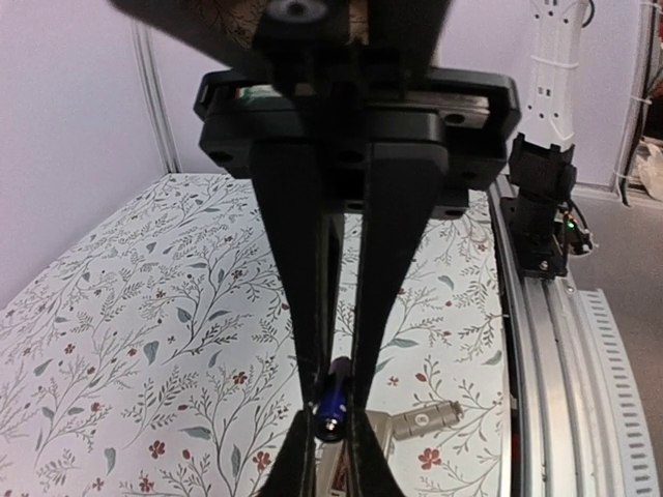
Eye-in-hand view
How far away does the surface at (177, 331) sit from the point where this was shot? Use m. 0.365
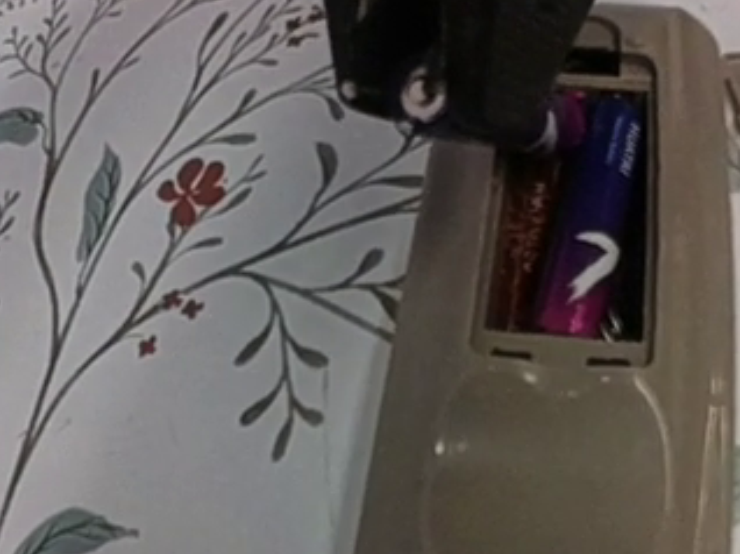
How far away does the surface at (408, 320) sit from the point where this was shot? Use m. 0.109
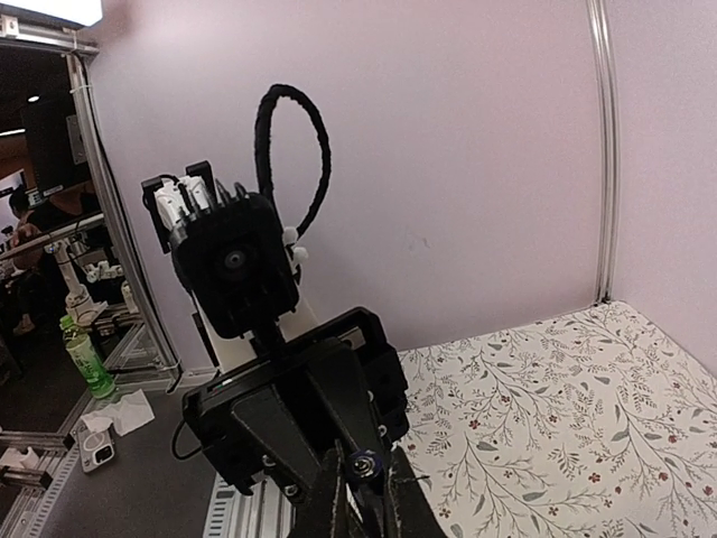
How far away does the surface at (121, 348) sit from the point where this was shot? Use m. 0.962
